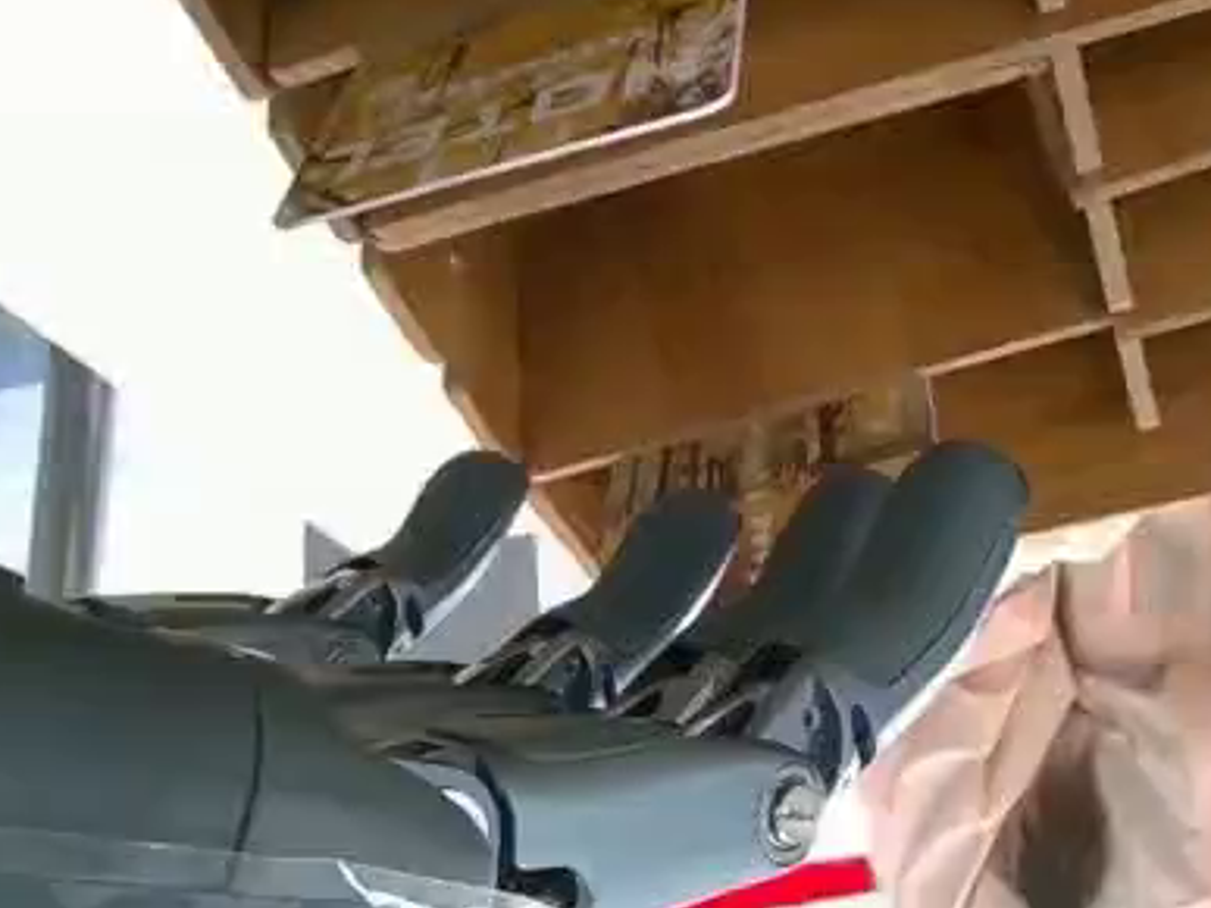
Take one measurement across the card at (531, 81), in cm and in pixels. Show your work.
Physical size: about 5.7 cm
Opposite edges: (296, 154), (745, 16)
Size in the image = sqrt((745 - 296)^2 + (154 - 16)^2) = 470 px
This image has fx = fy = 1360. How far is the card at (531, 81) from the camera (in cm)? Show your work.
Distance from the camera = focal length * physical size / size in the image = 1360 * 5.7 / 470 = 16.5 cm
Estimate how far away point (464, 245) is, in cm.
23.4
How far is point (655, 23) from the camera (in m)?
0.16
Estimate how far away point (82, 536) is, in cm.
140.7
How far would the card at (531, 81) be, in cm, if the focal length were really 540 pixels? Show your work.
Distance from the camera = focal length * physical size / size in the image = 540 * 5.7 / 470 = 6.5 cm
